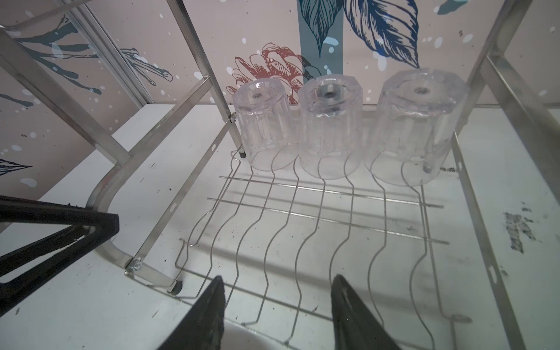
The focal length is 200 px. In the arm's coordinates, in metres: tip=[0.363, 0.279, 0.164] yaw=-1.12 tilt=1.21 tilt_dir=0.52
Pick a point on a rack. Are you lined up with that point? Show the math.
Rack: pixel (351, 213)
Going straight down, the gripper lands at: (304, 327)
Error right in the image ≈ 0.075 m
Error up in the image ≈ 0.114 m
Image right, in the arm's axes = (cos(yaw), sin(yaw)) = (cos(-1.12), sin(-1.12)) = (0.436, -0.900)
Image up, in the arm's axes = (-sin(yaw), cos(yaw)) = (0.900, 0.436)
Move = error right · image right + error up · image up = 0.075 · (0.436, -0.900) + 0.114 · (0.900, 0.436) = (0.135, -0.018) m
New position = tip + move = (0.363, 0.279) + (0.135, -0.018) = (0.498, 0.261) m
Distance to move = √(0.135² + (-0.018)²) = 0.136 m
Lined up (within 0.02 m)? 0.136 ≥ 0.02, so no
